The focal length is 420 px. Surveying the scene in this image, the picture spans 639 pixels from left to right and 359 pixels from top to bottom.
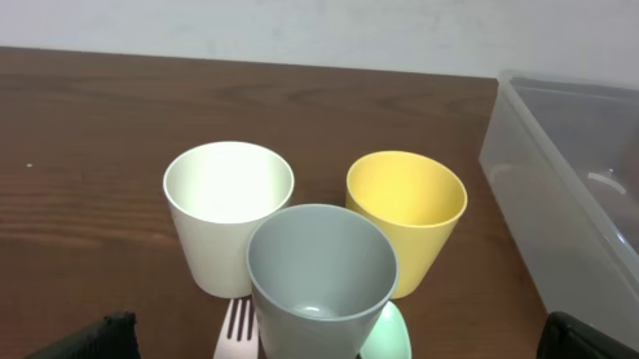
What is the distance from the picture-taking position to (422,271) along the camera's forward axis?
0.282 m

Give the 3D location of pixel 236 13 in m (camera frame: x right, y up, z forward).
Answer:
(-0.108, 0.216, 0.552)

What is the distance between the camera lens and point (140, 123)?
443mm

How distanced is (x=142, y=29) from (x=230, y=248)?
433 millimetres

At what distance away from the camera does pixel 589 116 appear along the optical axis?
42.1cm

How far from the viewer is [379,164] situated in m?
0.291

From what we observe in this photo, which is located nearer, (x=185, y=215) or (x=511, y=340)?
(x=185, y=215)

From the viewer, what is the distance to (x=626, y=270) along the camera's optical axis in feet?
0.693

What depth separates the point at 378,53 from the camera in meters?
0.598

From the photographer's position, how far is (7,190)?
345 millimetres

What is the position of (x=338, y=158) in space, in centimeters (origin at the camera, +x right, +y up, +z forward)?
(1.9, 2.2, 42.9)

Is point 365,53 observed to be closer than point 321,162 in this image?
No

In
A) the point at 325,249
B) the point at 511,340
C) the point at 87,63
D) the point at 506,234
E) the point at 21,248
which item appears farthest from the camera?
the point at 87,63

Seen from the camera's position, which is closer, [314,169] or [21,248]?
[21,248]

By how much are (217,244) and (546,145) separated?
0.239 meters

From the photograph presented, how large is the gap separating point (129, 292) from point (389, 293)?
18.2 cm

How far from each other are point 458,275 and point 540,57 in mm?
452

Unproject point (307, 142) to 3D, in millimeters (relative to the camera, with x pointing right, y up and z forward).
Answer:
(-13, 39, 446)

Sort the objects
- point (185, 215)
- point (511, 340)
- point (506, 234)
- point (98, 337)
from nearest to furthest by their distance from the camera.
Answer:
point (98, 337) → point (185, 215) → point (511, 340) → point (506, 234)

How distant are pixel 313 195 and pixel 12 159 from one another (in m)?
0.268

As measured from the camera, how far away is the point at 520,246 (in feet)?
1.119

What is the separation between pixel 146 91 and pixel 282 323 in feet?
1.284

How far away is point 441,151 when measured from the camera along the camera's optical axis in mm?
458
